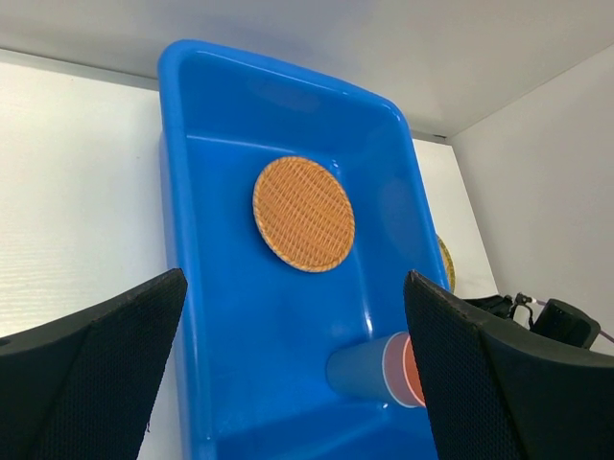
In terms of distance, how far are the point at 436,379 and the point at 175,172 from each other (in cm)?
30.6

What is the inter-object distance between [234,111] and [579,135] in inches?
26.73

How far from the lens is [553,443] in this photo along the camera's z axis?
0.061 meters

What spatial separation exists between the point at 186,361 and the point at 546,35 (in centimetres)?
73.9

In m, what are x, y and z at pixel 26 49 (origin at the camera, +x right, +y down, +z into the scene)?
(-0.340, -0.223, 0.452)

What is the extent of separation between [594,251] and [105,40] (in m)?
0.897

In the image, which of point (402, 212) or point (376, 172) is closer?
point (402, 212)

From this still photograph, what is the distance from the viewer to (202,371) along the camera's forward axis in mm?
306

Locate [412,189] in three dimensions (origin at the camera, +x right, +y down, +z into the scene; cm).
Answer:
(15.5, -6.5, 55.7)

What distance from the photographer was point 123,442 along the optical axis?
0.327ft

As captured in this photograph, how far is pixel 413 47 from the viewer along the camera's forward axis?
0.593 m

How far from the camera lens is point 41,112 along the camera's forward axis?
0.428 m

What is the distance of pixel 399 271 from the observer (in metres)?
0.567

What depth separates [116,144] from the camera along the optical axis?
46.7cm

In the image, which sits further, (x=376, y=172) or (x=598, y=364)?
(x=376, y=172)

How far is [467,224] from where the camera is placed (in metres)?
0.871

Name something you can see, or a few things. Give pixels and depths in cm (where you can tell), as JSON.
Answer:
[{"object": "plastic bin", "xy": [211, 316]}, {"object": "cup", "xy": [369, 369], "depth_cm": 45.4}, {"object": "tan woven plate", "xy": [303, 213], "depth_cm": 55.6}]

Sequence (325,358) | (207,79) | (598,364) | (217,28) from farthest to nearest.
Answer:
(325,358) > (217,28) > (207,79) > (598,364)
